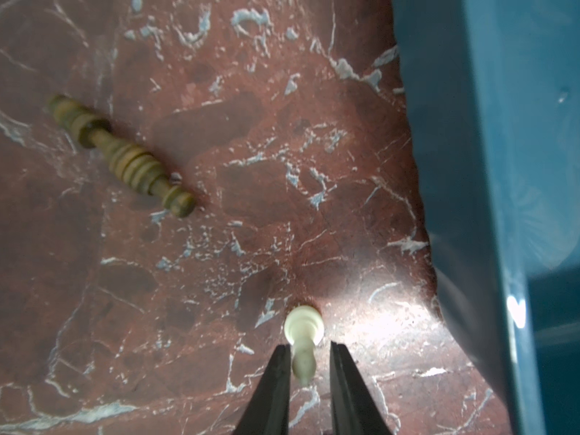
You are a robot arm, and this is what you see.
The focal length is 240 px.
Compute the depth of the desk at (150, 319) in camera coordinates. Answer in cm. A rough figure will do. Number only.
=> 13
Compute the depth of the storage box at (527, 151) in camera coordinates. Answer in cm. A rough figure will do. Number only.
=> 10
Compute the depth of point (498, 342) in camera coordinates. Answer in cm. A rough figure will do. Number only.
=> 6
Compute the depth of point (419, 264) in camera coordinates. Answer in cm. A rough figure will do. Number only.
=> 12
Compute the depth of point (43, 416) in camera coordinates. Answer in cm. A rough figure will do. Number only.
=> 14
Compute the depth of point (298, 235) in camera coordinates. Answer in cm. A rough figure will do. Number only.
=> 12
